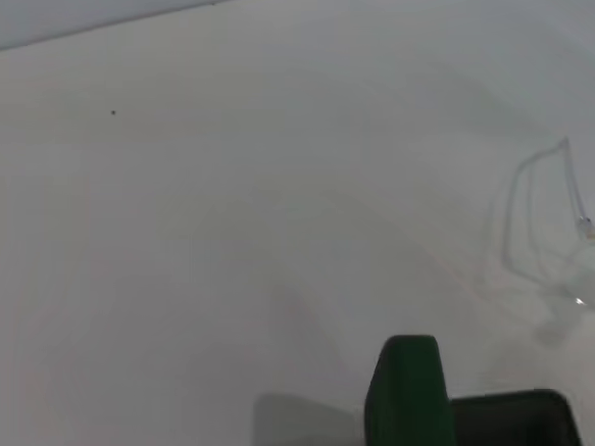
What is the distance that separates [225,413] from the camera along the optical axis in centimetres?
26.0

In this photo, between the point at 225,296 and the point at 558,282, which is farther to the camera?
the point at 558,282

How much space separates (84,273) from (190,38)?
0.206 m

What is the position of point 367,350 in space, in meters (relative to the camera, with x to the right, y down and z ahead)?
(0.034, 0.062, 0.303)

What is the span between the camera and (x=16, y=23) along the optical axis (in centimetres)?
35.6

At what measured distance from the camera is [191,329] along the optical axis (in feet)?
0.923

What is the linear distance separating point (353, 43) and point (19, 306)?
0.325 meters

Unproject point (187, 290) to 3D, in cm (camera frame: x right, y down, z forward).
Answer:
(-5.2, 3.2, 29.4)

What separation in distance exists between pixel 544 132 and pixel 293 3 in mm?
219

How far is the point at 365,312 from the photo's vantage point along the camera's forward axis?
318mm

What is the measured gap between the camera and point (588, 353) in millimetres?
347

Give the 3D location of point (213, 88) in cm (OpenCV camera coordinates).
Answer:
(-5.4, -8.6, 39.8)

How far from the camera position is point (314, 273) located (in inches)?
12.77

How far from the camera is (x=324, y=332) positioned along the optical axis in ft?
0.991

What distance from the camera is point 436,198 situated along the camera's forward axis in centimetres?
39.4

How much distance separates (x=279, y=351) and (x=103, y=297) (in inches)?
3.28

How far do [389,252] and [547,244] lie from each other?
0.115 meters

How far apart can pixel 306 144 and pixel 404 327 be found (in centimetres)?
13.4

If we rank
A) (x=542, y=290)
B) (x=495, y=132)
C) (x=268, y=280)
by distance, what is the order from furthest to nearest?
(x=495, y=132), (x=542, y=290), (x=268, y=280)

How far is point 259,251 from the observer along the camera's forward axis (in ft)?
1.059

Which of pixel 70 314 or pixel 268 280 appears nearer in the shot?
pixel 70 314

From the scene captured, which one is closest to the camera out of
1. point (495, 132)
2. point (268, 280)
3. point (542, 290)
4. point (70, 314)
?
point (70, 314)
